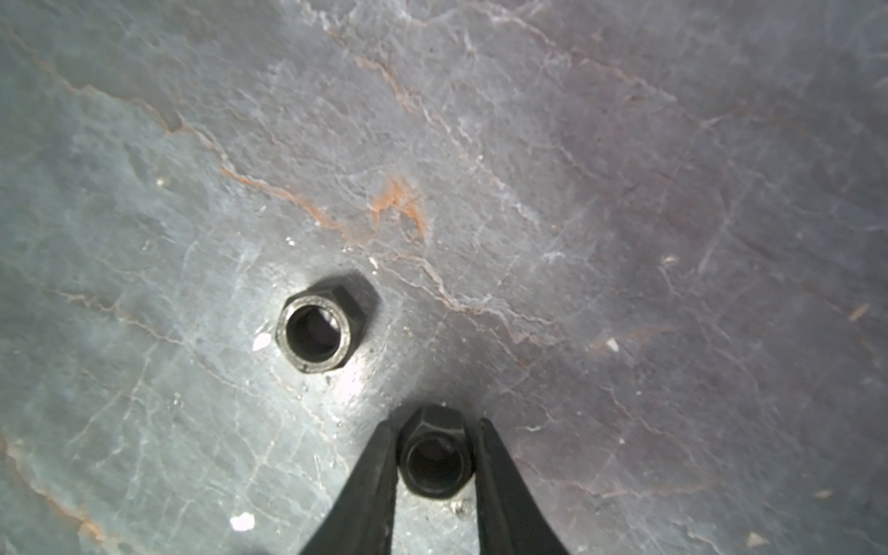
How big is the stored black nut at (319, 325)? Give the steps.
True size ≈ 2.1 cm
Edge pixels: (310, 289), (331, 369)
Apparent size = √((331 − 310)² + (369 − 289)²) = 83 px
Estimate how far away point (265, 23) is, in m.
0.087
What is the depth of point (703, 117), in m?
0.085
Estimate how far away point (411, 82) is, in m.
0.087
